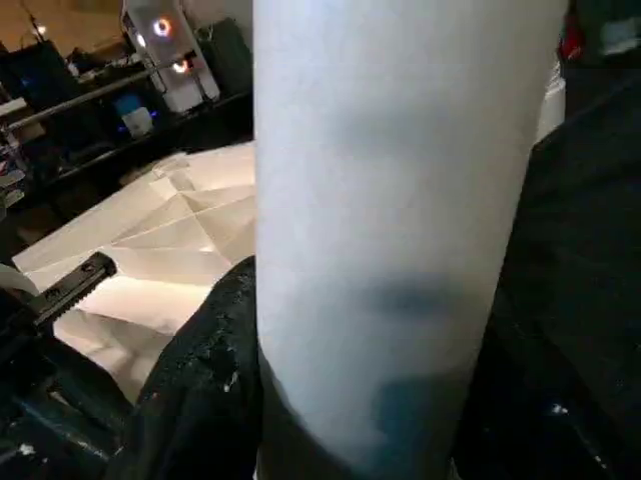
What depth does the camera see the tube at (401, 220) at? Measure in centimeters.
5.3 cm

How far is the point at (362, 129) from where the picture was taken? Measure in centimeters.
5.0 cm

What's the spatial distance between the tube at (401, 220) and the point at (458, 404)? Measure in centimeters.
4.0 cm

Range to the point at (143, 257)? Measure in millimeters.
429 mm

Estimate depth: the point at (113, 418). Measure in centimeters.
18.5 cm

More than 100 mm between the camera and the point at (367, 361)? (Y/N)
N

